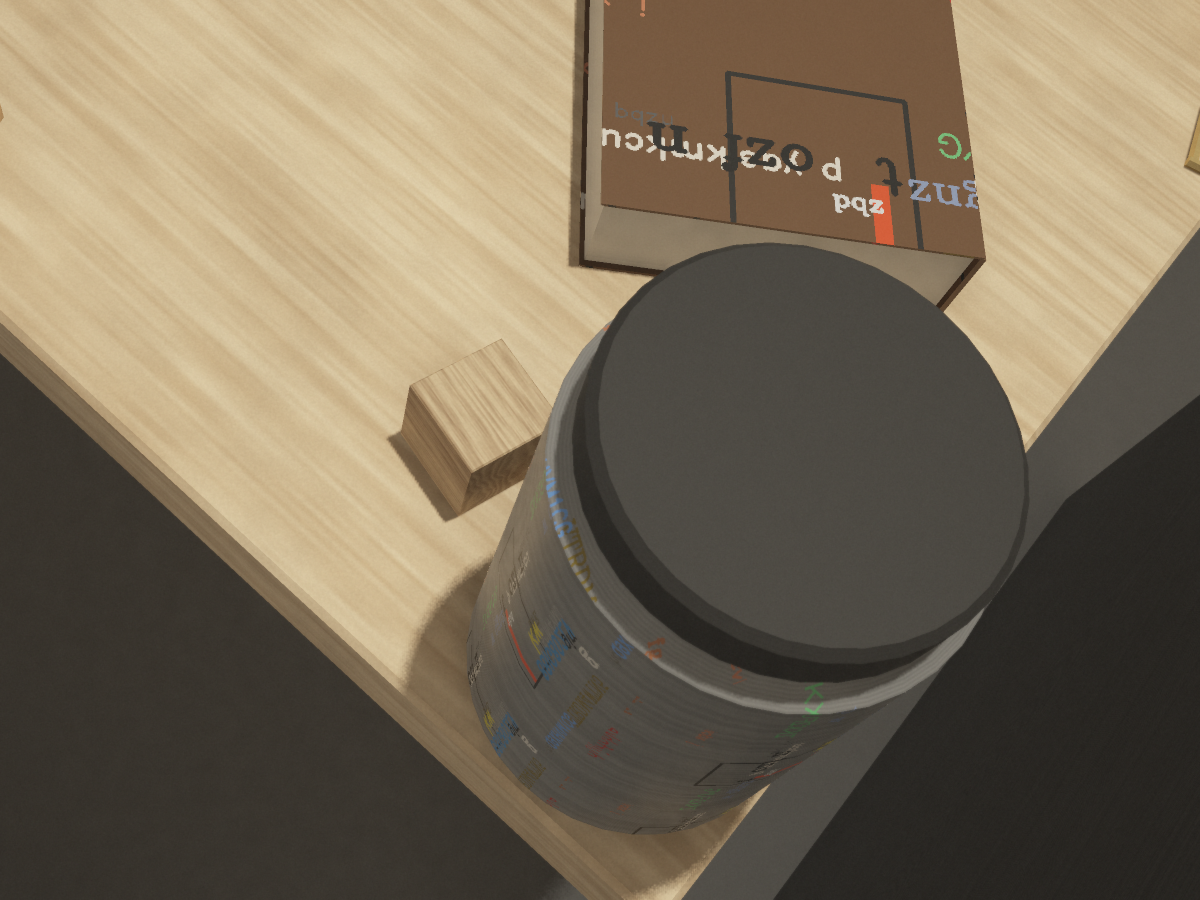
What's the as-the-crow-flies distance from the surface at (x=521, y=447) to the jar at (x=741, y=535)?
5.2 inches
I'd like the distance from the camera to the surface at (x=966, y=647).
52.9 inches
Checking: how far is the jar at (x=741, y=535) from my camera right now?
8.9 inches
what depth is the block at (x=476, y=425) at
13.7 inches
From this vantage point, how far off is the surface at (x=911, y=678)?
9.5 inches
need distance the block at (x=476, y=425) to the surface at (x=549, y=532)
4.2 inches
